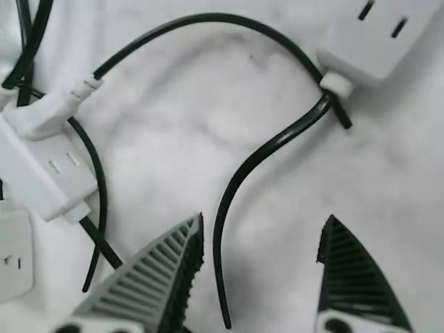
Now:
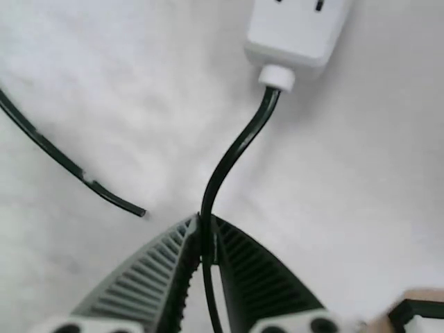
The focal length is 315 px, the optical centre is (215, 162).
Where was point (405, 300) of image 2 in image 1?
out of view
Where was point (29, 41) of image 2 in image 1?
hidden
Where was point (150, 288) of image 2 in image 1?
on the gripper
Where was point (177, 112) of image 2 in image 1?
[292, 299]
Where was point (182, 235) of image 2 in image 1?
on the gripper
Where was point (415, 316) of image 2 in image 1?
out of view
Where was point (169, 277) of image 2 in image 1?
on the gripper
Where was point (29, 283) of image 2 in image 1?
out of view
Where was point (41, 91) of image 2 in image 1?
hidden
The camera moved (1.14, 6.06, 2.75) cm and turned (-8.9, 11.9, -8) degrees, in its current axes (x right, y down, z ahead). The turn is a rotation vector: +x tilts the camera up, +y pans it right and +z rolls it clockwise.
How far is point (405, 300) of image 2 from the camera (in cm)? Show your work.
Match in image 1: out of view, so can't triangulate
Estimated depth ≈ 14.7 cm
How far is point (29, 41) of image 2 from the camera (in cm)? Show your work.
Match in image 1: hidden, so can't triangulate
Estimated depth ≈ 11.9 cm
